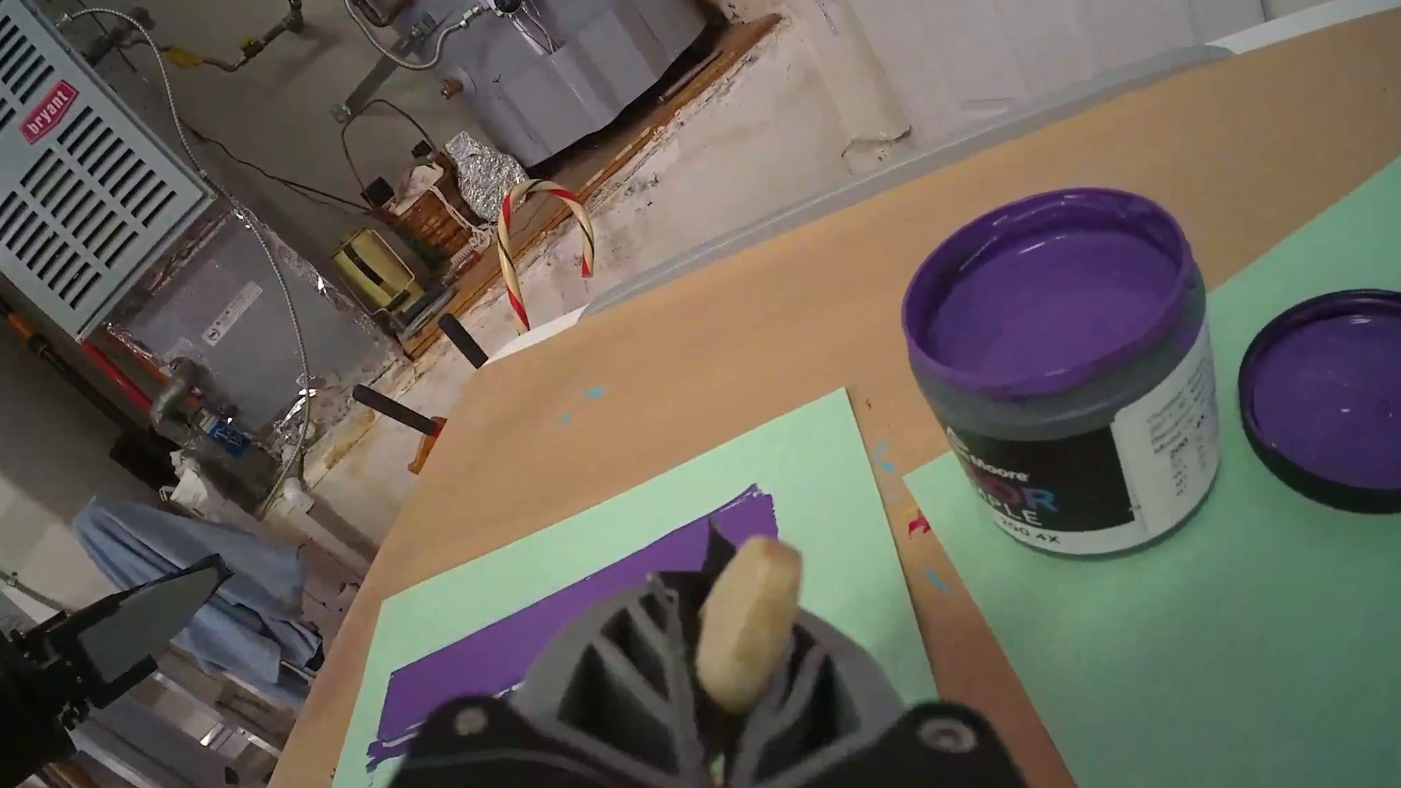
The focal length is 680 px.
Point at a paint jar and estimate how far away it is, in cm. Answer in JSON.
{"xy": [1056, 331], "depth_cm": 16.2}
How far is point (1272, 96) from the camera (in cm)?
25.5
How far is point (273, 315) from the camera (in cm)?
130.3
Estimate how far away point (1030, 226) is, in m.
0.183
